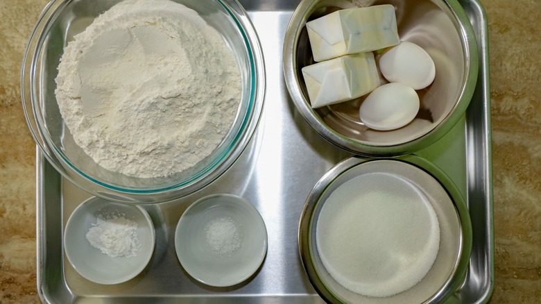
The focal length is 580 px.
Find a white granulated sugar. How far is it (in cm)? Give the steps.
Location: (378, 235)
Opposite edges: (333, 191), (421, 278)
Span in pixels = √((421 − 333)² + (278 − 191)²) = 124 px
Physical span ≈ 11.8 cm
Distance = focal length × physical span ÷ span in pixels = 580 × 11.8 ÷ 124 = 55.2 cm
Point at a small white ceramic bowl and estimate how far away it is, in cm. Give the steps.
Location: (231, 252)
Opposite edges: (184, 269), (258, 212)
Span in pixels = √((258 − 184)² + (269 − 212)²) = 93 px
Physical span ≈ 9.3 cm
Distance = focal length × physical span ÷ span in pixels = 580 × 9.3 ÷ 93 = 58.0 cm
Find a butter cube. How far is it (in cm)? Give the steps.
Location: (353, 31)
Opposite edges: (310, 40), (395, 22)
Span in pixels = √((395 − 310)² + (40 − 22)²) = 87 px
Physical span ≈ 7.9 cm
Distance = focal length × physical span ÷ span in pixels = 580 × 7.9 ÷ 87 = 52.7 cm
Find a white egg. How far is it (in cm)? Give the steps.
Location: (390, 107)
Opposite edges: (360, 117), (418, 96)
Span in pixels = √((418 − 360)² + (117 − 96)²) = 62 px
Physical span ≈ 5.8 cm
Distance = focal length × physical span ÷ span in pixels = 580 × 5.8 ÷ 62 = 54.3 cm
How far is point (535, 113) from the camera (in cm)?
61.1
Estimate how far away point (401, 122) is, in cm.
54.5
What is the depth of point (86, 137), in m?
0.517
